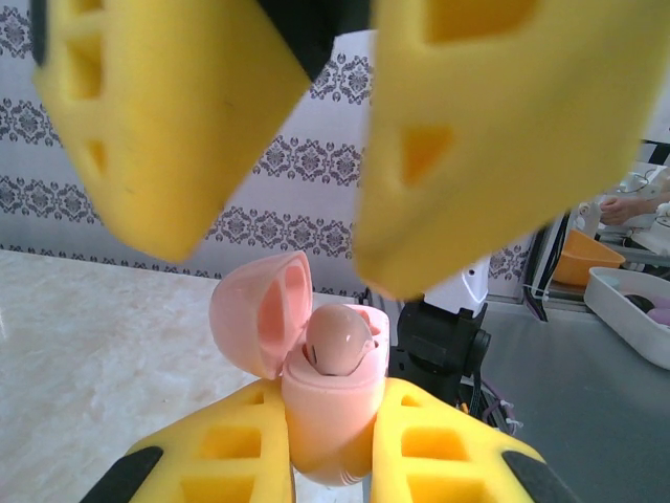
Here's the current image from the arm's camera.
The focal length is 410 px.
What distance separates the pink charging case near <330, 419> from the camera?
~2.9 in.
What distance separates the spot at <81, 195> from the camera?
~28.7 in.
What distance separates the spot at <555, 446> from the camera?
~17.6 in.
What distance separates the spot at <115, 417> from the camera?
~16.0 in.
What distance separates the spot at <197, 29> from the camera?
~2.6 in.
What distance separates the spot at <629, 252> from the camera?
~42.9 in.
